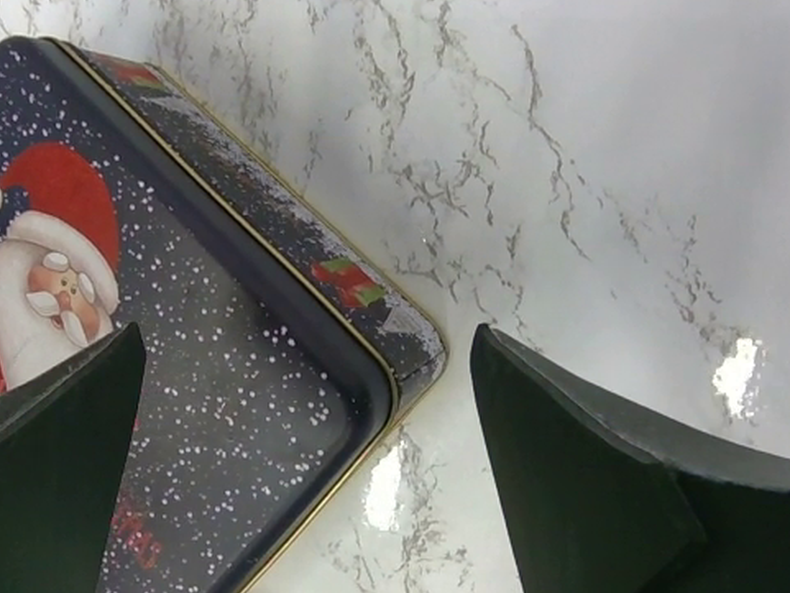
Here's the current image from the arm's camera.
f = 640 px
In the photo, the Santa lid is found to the left of the gripper.
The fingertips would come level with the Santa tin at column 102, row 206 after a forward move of 0.050 m.
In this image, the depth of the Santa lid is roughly 0.191 m.
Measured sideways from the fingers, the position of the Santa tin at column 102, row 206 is 0.058 m left.
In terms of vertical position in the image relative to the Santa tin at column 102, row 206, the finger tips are further down.
